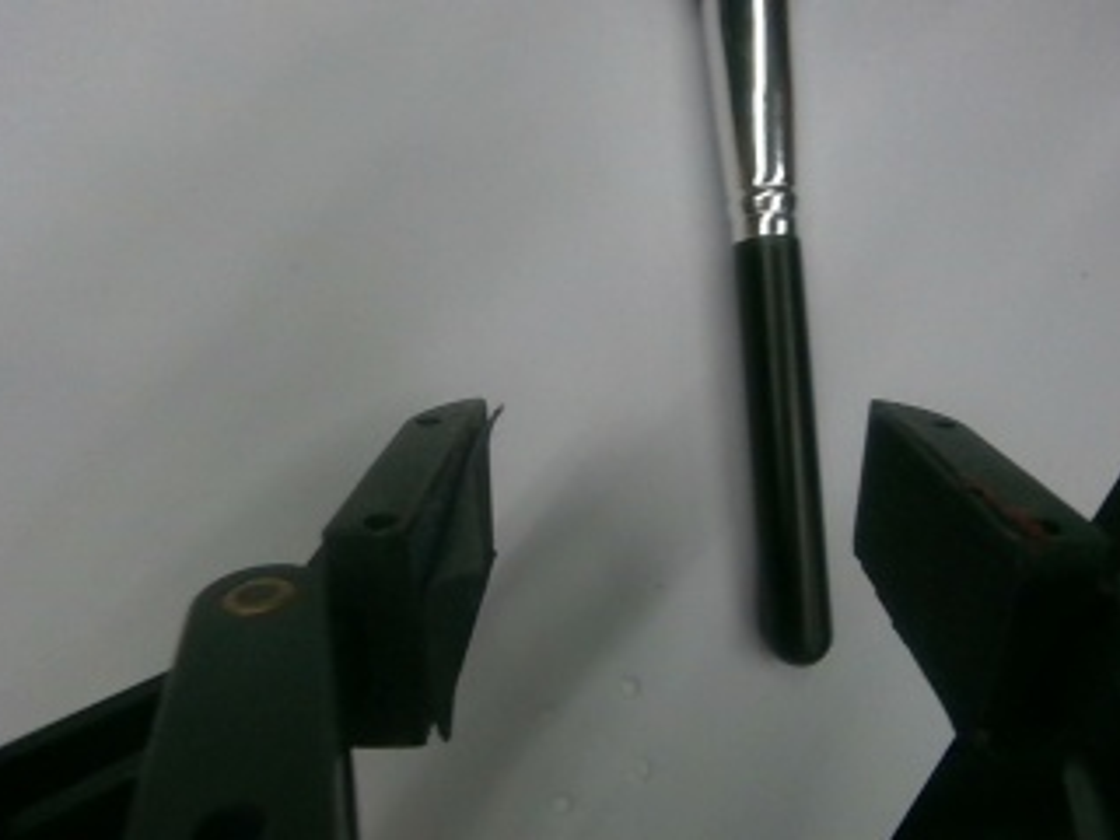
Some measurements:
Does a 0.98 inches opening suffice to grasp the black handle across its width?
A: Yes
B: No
A
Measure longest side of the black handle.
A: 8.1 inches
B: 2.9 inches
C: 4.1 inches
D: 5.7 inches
B
